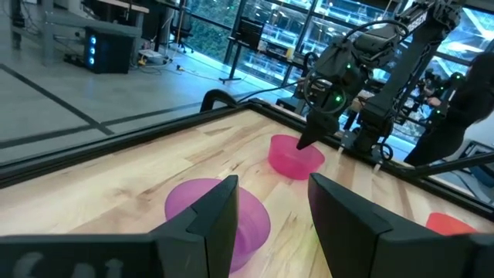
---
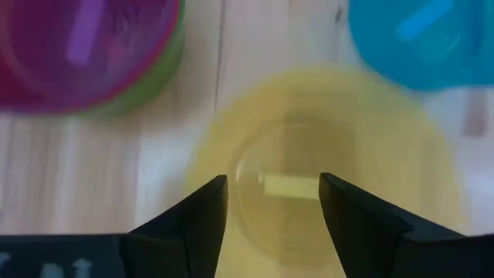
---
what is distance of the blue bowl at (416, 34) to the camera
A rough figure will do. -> Approx. 164 mm.
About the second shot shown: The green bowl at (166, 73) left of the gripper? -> Yes.
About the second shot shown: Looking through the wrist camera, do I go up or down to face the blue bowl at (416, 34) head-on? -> Up.
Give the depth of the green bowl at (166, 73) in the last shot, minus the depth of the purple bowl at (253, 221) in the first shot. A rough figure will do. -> -161 mm.
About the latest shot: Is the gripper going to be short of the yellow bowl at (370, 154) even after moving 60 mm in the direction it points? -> No.
